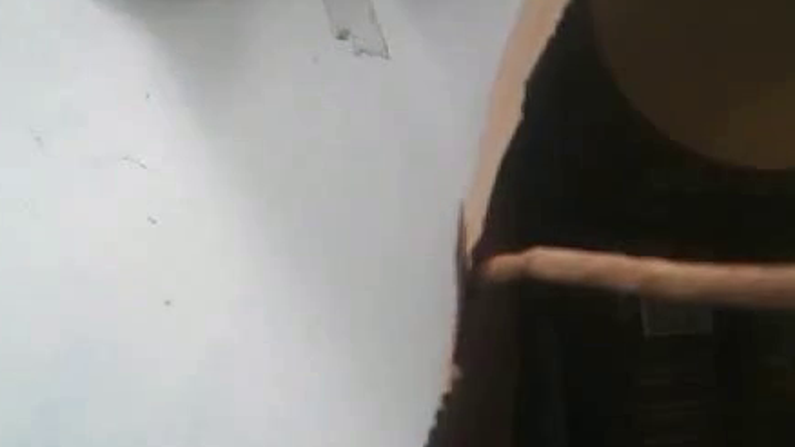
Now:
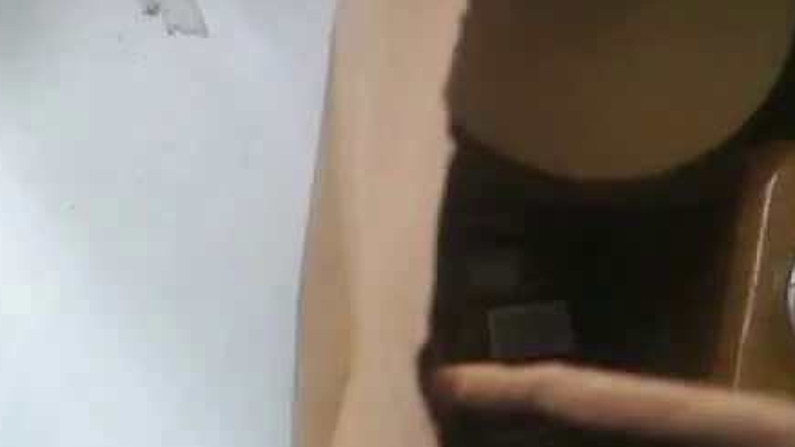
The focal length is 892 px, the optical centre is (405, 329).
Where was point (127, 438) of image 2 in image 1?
[306, 400]
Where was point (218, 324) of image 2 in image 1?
[387, 305]
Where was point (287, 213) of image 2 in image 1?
[451, 211]
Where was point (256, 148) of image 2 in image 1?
[426, 154]
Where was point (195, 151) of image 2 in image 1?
[373, 156]
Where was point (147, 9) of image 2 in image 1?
[339, 35]
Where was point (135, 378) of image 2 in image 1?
[314, 349]
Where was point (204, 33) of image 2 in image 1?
[385, 55]
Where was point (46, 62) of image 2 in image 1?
[253, 78]
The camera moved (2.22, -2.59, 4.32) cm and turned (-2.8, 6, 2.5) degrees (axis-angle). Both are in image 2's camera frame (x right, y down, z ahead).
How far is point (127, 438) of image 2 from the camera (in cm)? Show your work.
In image 1: (306, 400)
Lens distortion: small
Without the rotation = (306, 400) rotated by (2.8, -6, -2.5) degrees = (213, 363)
Parallax in x = 213 - 127 = 86 px
Pixels from centre = 213 - 405 = -192 px
Depth = (focal length × move right - pixels from centre × move ahead) / parallax = (892 × 2.22 - (-192) × 4.32) / 86 = (1980.24 - (-829.44)) / 86 = 2809.68 / 86 = 32.7 cm
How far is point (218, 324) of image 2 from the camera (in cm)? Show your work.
In image 1: (387, 305)
Lens distortion: small
Without the rotation = (387, 305) rotated by (2.8, -6, -2.5) degrees = (291, 264)
Parallax in x = 291 - 218 = 73 px
Pixels from centre = 291 - 405 = -114 px
Depth = (focal length × move right - pixels from centre × move ahead) / parallax = (892 × 2.22 - (-114) × 4.32) / 73 = (1980.24 - (-492.48)) / 73 = 2472.72 / 73 = 33.9 cm
